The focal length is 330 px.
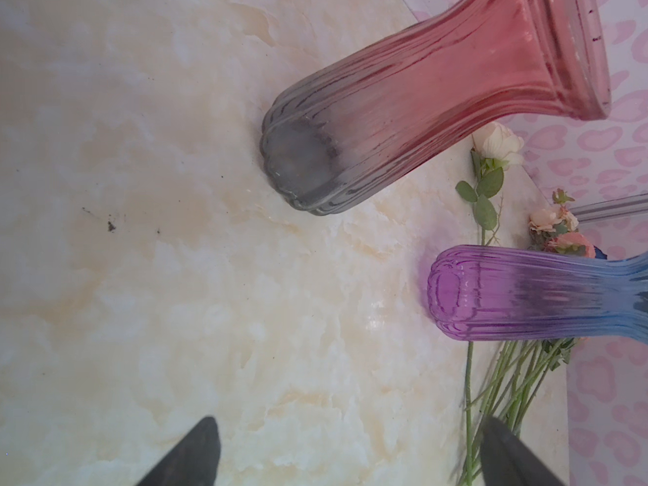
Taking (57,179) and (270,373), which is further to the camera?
(270,373)

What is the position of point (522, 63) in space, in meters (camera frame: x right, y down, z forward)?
(0.085, -0.072, 0.136)

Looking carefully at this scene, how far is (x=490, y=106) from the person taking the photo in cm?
16.7

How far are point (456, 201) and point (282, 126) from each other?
33.0 centimetres

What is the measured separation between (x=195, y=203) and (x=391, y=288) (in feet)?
0.708

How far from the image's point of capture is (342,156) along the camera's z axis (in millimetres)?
226

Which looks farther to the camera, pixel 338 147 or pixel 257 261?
pixel 257 261

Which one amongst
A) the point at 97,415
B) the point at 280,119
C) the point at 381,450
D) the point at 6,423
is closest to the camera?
the point at 6,423

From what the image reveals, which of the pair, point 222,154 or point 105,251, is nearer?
point 105,251

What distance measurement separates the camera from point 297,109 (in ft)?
0.765

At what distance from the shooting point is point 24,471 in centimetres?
17.0

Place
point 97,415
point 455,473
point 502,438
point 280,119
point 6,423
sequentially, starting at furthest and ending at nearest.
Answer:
point 455,473 > point 280,119 > point 97,415 > point 6,423 > point 502,438

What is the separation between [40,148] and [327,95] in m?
0.163

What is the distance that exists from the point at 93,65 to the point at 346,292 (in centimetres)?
24.2

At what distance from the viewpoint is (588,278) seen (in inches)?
10.59

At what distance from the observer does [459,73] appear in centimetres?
16.2

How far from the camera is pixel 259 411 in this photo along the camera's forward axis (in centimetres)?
24.7

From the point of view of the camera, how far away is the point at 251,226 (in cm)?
26.4

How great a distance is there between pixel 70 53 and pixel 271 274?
0.586ft

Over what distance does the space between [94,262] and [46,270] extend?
0.068ft

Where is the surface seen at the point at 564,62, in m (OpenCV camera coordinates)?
(0.094, -0.066, 0.123)

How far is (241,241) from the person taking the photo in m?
0.257

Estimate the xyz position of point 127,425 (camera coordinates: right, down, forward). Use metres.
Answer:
(-0.112, 0.099, 0.198)
